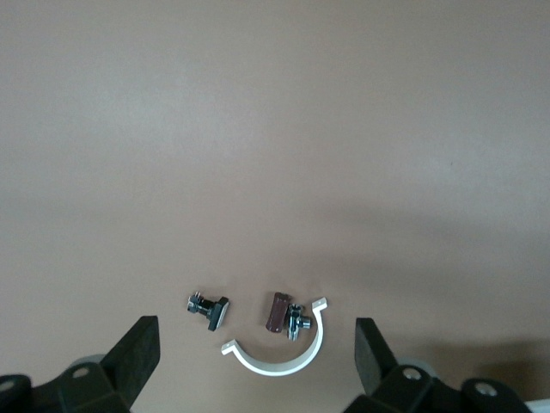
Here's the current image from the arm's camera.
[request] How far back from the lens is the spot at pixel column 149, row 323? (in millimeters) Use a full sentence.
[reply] The distance from the camera to the spot at pixel column 149, row 323 is 142 mm.
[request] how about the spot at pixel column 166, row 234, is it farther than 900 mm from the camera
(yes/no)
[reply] no
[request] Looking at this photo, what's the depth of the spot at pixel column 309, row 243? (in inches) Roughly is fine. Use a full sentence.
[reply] Measured from the camera, the spot at pixel column 309, row 243 is 22 in away.
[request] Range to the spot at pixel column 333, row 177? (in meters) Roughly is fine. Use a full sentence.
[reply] Seen from the camera, the spot at pixel column 333, row 177 lies at a depth of 0.54 m.
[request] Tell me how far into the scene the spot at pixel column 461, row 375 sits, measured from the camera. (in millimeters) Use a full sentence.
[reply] The camera sees the spot at pixel column 461, row 375 at a depth of 595 mm.
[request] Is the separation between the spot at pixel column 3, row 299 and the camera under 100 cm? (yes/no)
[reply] yes
